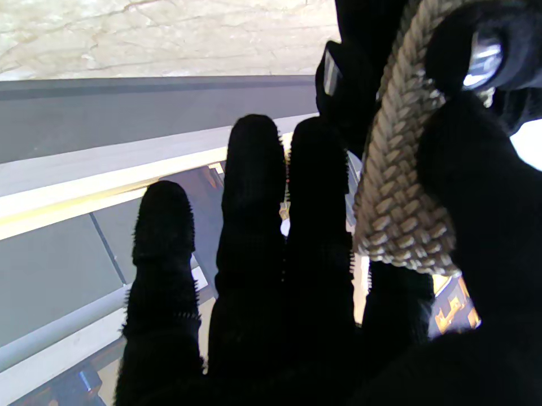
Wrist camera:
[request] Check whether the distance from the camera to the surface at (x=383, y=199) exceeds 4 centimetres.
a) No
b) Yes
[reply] b
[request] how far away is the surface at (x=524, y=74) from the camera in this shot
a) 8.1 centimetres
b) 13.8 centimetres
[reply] a
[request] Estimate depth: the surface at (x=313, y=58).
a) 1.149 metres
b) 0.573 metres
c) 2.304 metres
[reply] b
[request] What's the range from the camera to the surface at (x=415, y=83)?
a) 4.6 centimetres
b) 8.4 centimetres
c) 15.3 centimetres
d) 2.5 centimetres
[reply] b
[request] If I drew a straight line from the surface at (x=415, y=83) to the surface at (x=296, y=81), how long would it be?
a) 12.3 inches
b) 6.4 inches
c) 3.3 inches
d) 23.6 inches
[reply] d
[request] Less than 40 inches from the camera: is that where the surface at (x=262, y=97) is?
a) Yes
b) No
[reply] a
